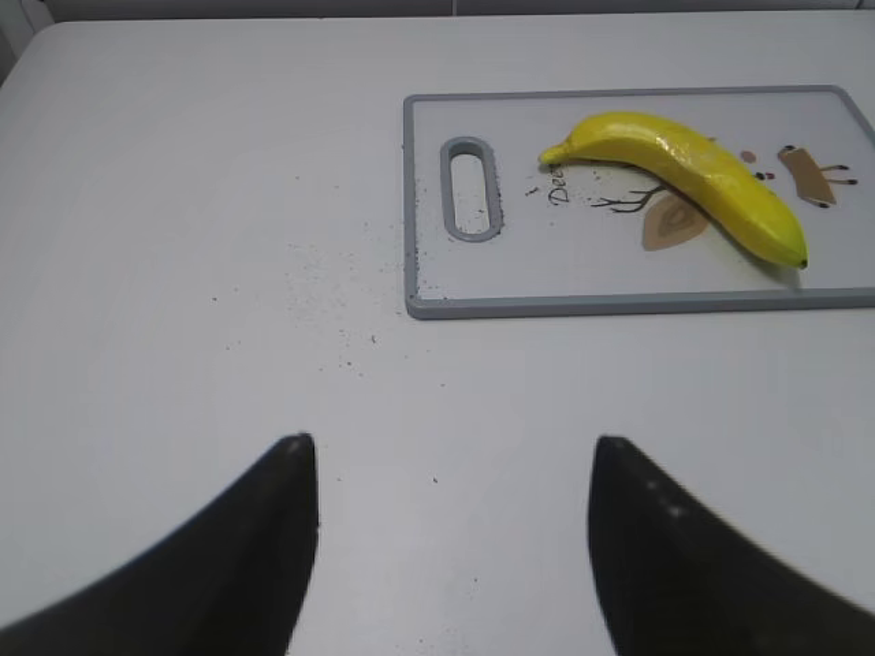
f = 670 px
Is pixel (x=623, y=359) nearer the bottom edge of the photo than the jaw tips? No.
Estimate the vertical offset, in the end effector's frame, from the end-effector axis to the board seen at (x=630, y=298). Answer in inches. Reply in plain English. The up/down move of the end effector in its own frame that lines it up with the board seen at (x=630, y=298) is 2.6 inches down.
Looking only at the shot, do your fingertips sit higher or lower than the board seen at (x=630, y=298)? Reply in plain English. In the shot, the fingertips appear lower than the board seen at (x=630, y=298).
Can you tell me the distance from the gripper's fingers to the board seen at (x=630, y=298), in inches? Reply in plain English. The board seen at (x=630, y=298) lies roughly 12.5 inches from the fingertips.
